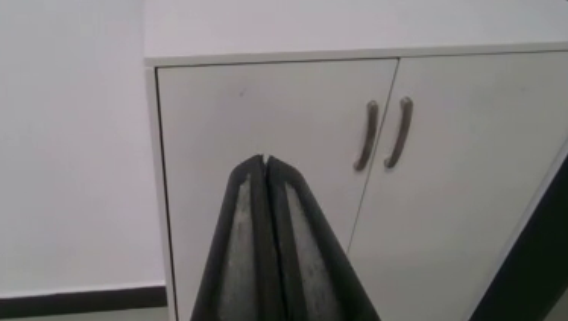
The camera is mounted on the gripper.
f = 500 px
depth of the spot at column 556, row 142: 65 cm
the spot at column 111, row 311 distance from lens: 110 cm
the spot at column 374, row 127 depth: 57 cm
